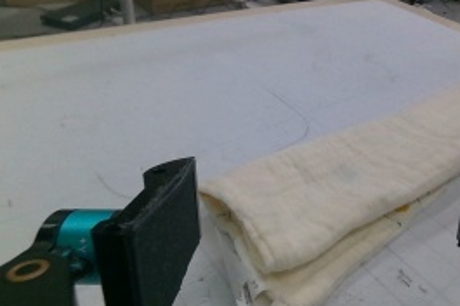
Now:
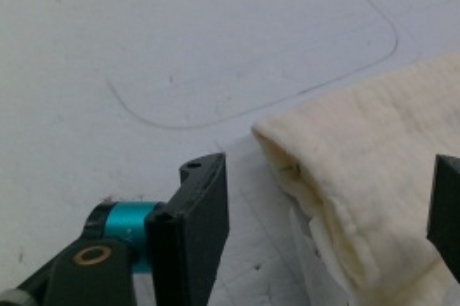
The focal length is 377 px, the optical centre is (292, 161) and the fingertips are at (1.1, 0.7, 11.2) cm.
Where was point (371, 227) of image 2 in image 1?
[268, 233]
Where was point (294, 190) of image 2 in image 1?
[227, 228]
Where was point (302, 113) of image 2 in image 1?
[228, 175]
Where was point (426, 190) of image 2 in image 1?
[314, 214]
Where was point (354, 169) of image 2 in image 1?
[259, 202]
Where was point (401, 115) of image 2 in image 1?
[300, 172]
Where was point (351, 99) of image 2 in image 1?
[263, 165]
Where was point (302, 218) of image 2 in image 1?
[231, 242]
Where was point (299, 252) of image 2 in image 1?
[226, 263]
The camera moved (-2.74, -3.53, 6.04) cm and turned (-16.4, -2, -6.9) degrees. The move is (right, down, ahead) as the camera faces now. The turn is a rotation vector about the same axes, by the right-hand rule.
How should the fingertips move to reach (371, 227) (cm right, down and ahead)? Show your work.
Match in image 1: (268, 233)
Lens distortion: small
With the camera's turn undone = (268, 233) rotated by (16.4, 2, 6.9) degrees = (280, 122)
Shift in y = 122 − 227 = -105 px
Pixels from centre = 122 − 161 = -39 px
Depth = (focal length × move down − pixels from centre × move ahead) ÷ shift = (377 × (-3.53) − (-39) × 6.04) ÷ (-105) = (-1330.81 − (-235.56)) ÷ (-105) = -1095.25 ÷ (-105) = 10.4 cm
Right of the camera = (x − centre x) × depth ÷ focal length = (371 − 292) × 10.4 ÷ 377 = 2.2 cm
Down from the camera = (y − centre y) × depth ÷ focal length = (227 − 161) × 10.4 ÷ 377 = 1.8 cm
From the fingertips = (right, down, depth) − fingertips = (2.2, 1.8, 10.4) − (1.1, 0.7, 11.2) = (1.1, 1.1, -0.8) cm
If I closed now, would that point be between the fingertips? yes
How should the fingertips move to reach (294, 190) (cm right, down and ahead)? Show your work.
Match in image 1: (227, 228)
Lens distortion: small
With the camera's turn undone = (227, 228) rotated by (16.4, 2, 6.9) degrees = (240, 112)
Shift in y = 112 − 190 = -78 px
Pixels from centre = 112 − 161 = -49 px
Depth = (focal length × move down − pixels from centre × move ahead) ÷ shift = (377 × (-3.53) − (-49) × 6.04) ÷ (-78) = (-1330.81 − (-295.96)) ÷ (-78) = -1034.85 ÷ (-78) = 13.3 cm
Right of the camera = (x − centre x) × depth ÷ focal length = (294 − 292) × 13.3 ÷ 377 = 0.1 cm
Down from the camera = (y − centre y) × depth ÷ focal length = (190 − 161) × 13.3 ÷ 377 = 1.0 cm
From the fingertips = (right, down, depth) − fingertips = (0.1, 1.0, 13.3) − (1.1, 0.7, 11.2) = (-1.0, 0.3, 2.1) cm
If I closed now, would that point be between the fingertips? no
